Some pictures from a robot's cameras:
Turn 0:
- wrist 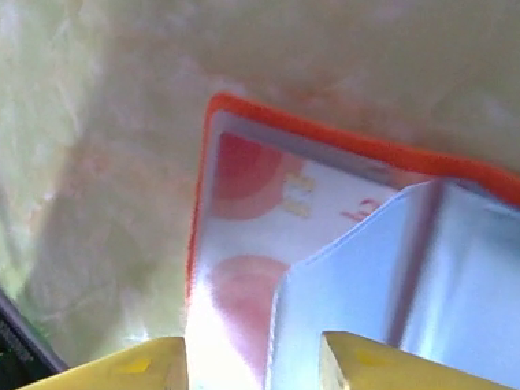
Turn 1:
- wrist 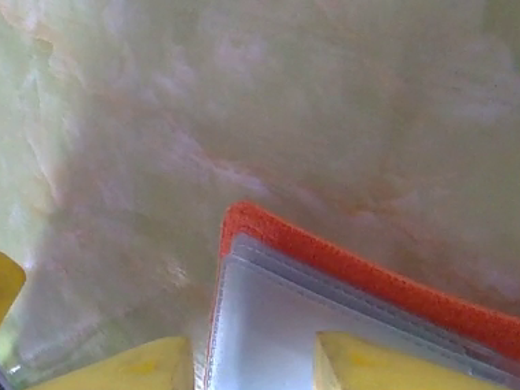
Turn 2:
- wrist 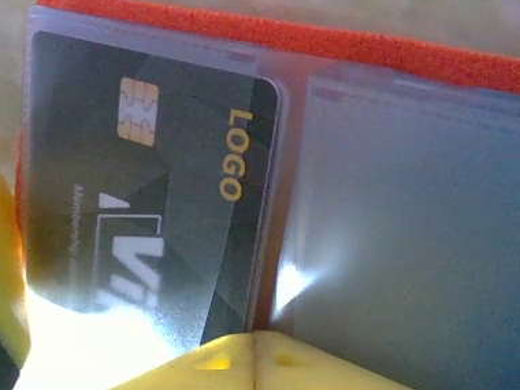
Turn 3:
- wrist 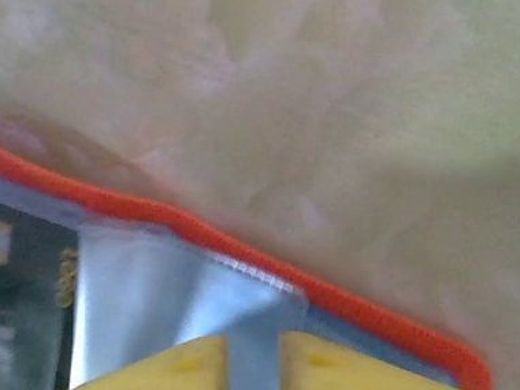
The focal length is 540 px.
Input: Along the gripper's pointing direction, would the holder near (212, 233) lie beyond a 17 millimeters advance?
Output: yes
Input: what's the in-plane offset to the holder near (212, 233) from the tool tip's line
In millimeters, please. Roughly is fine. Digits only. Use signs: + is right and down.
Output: -8, -7
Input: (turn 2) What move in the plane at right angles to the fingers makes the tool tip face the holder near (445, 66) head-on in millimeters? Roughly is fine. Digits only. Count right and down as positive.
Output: 26, -52
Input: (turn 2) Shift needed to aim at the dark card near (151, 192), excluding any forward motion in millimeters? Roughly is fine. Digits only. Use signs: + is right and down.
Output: -19, -24
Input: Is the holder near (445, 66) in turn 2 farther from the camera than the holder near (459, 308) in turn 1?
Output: no
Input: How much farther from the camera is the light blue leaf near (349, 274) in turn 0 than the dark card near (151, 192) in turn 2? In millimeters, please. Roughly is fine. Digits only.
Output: 35
